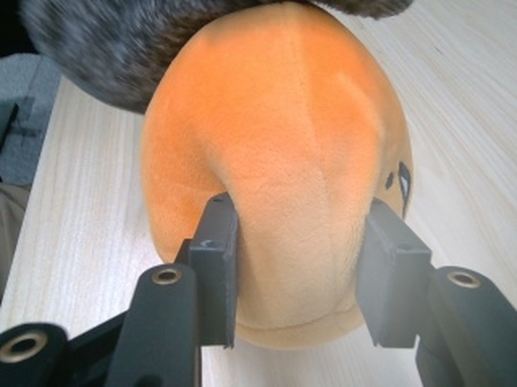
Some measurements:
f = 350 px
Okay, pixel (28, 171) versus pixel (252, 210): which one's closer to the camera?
Pixel (252, 210).
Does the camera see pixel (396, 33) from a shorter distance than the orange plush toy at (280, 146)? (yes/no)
No.
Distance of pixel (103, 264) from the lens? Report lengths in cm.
18.4 centimetres.
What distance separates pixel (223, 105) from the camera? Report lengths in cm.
10.7 centimetres.
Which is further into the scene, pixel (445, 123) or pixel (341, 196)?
Pixel (445, 123).
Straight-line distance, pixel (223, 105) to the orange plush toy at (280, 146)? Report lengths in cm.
3.2 centimetres.
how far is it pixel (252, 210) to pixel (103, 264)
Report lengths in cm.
13.1 centimetres.
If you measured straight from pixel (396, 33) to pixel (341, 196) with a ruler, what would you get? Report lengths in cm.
34.1 centimetres.
